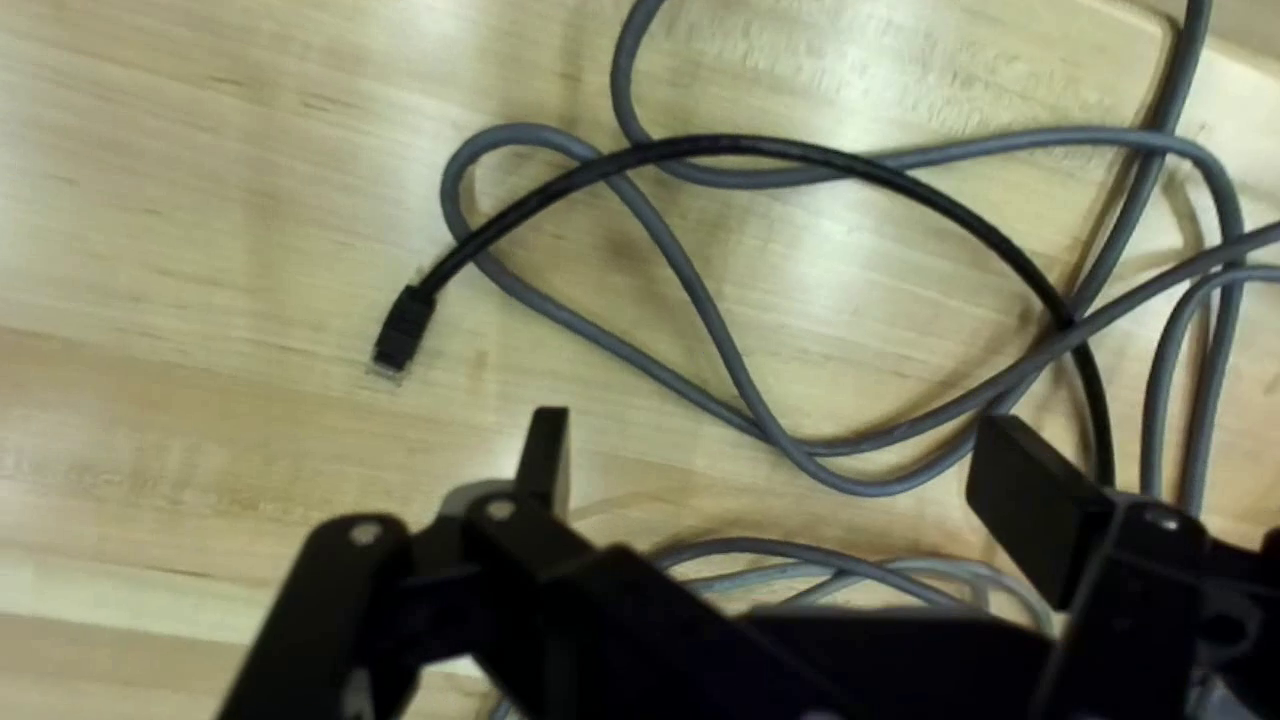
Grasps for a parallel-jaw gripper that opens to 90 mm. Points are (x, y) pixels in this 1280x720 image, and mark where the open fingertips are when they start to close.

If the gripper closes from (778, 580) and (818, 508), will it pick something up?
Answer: Yes

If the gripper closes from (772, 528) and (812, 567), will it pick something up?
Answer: No

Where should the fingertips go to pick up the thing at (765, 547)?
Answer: [[782, 576], [852, 520]]

